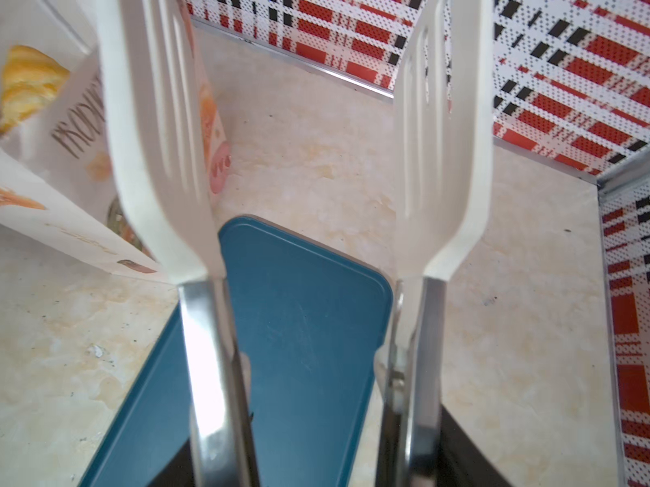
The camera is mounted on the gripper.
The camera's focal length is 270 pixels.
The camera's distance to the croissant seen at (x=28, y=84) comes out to 19.4 centimetres.
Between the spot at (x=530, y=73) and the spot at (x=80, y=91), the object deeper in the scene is the spot at (x=530, y=73).
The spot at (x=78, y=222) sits 20.2 centimetres from the camera.
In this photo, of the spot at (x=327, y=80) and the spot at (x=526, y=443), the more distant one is the spot at (x=327, y=80).
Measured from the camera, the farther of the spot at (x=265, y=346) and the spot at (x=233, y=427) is the spot at (x=265, y=346).
